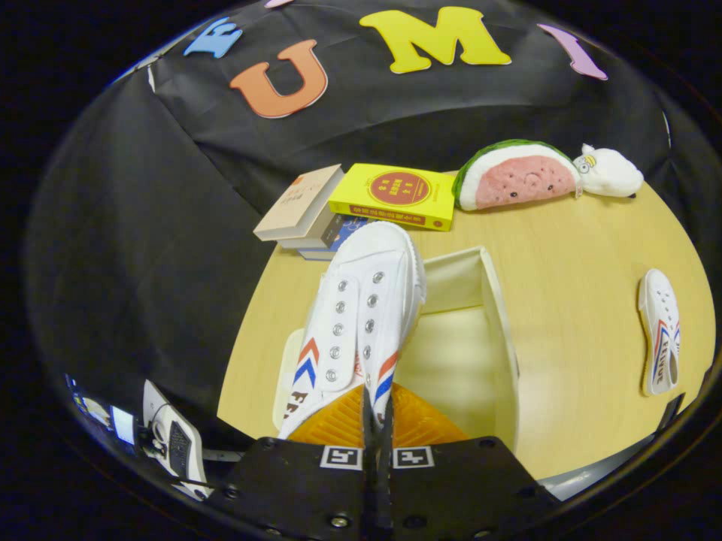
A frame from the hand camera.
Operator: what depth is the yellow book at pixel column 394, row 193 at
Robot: about 497 millimeters
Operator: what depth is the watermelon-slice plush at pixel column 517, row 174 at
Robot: about 361 millimeters
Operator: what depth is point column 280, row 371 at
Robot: about 405 millimeters
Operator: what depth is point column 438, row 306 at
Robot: about 325 millimeters
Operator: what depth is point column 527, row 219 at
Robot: about 403 millimeters
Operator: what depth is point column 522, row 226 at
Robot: about 399 millimeters
